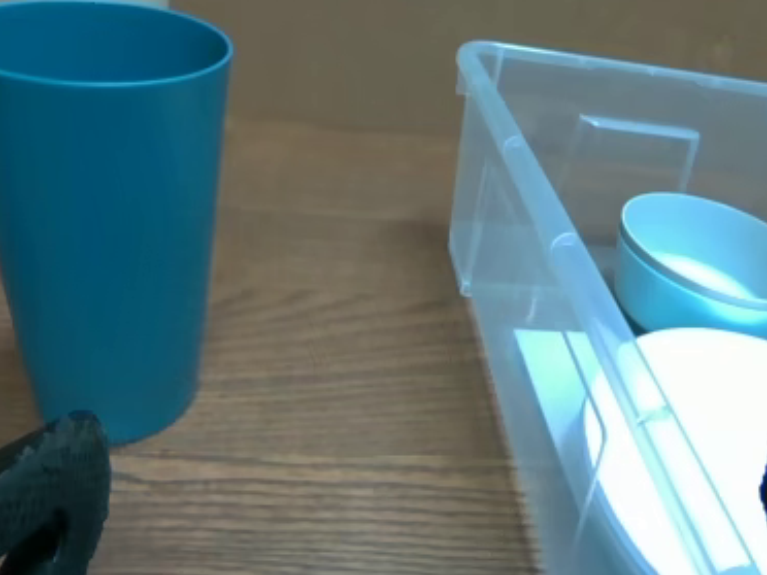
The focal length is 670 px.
Operator: To put the blue cup at the image centre by sliding the object itself, should it move left or right?
Robot: right
Operator: Which way should the bowl at (718, 258) slide to get closer to the centre of the photo, right or left?
Robot: left
Operator: If the centre marker had to be moved to sit on the blue cup, should the marker go left or right?
Robot: left
Operator: Before grasping, the arm should get the bowl at (718, 258) into the image centre. Should the camera yaw right or left?
Robot: right
